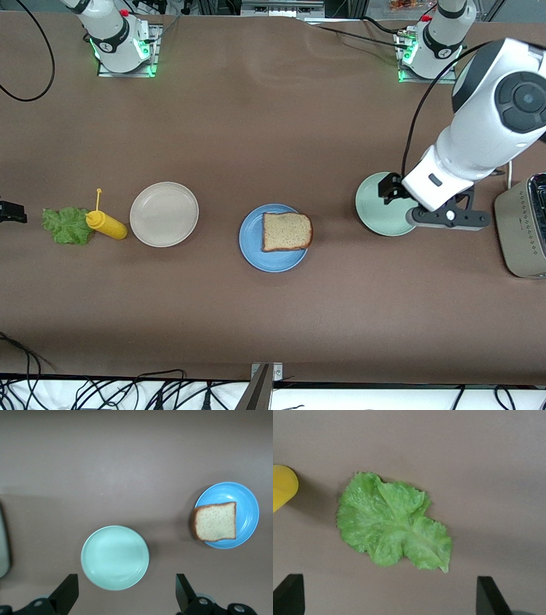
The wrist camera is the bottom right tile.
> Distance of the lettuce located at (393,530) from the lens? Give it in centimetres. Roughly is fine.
From the lens, the lettuce located at (393,530) is about 37 centimetres away.
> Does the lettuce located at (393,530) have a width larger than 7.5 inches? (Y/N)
N
